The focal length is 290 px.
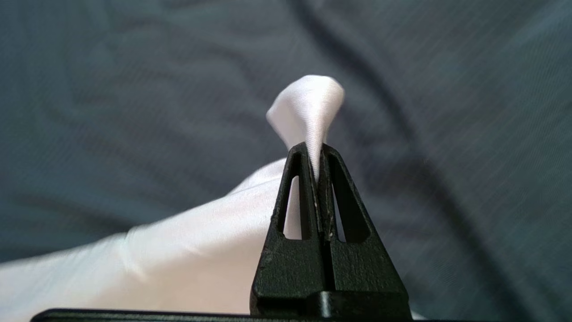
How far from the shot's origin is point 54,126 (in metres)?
0.31

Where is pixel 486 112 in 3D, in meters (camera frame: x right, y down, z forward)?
(0.130, -0.032, 0.186)

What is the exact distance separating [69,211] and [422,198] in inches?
12.28

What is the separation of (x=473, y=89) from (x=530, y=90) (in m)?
0.03

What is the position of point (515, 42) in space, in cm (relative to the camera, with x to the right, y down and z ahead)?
(15.1, -7.9, 18.9)

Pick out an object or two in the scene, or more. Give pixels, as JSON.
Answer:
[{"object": "garment", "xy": [178, 250]}, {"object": "small tuft", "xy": [308, 105]}]

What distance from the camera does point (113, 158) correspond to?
0.27 meters

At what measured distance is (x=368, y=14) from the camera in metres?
0.22

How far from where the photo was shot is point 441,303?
0.18m

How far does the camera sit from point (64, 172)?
288 millimetres

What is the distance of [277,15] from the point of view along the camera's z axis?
9.77 inches

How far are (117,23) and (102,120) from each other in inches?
4.21

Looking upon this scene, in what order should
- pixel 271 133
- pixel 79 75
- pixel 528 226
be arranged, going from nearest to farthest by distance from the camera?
pixel 528 226 → pixel 271 133 → pixel 79 75

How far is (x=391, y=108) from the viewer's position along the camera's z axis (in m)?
0.20

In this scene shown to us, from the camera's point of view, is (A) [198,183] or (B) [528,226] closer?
(B) [528,226]

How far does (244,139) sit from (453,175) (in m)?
0.15

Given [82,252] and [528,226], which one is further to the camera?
[82,252]

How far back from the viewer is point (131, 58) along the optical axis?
29.0cm
